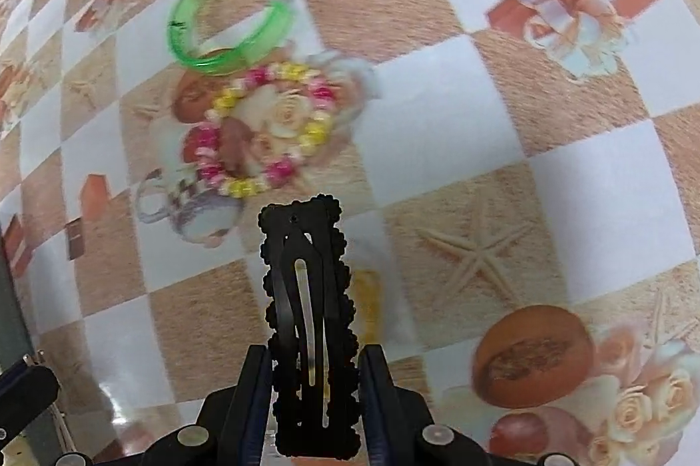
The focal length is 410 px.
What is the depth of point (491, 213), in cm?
15.4
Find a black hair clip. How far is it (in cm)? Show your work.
Position in the image: (310, 311)
Edge pixels: (301, 202), (321, 456)
Size in pixels = sqrt((321 - 301)^2 + (456 - 202)^2) = 255 px
Real size ≈ 7.9 cm
Depth = focal length * real size / size in pixels = 410 * 7.9 / 255 = 12.7 cm
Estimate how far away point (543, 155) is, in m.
0.145
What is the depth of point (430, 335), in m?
0.161
